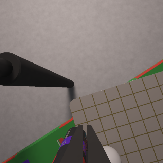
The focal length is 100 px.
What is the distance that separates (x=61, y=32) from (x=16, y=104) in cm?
109.5

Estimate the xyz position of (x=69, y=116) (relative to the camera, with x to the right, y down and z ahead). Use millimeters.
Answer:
(-144, 435, 1192)

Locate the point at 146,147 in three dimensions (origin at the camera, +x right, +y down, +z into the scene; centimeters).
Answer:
(15.9, 16.1, 23.7)

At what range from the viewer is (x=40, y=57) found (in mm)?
1271

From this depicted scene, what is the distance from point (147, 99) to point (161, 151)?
5.00 inches

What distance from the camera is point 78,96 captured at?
47.28 inches

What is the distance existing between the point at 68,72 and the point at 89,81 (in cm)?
28.3

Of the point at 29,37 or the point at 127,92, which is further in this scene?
the point at 29,37

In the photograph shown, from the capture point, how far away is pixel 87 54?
1230 millimetres

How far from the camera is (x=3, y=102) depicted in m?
1.265

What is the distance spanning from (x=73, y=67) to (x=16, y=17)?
105.9 cm

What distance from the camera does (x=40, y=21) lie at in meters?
1.307

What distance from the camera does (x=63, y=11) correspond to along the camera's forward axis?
1.292 m

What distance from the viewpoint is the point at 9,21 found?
1.339 meters

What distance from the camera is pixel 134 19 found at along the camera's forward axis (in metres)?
1.218
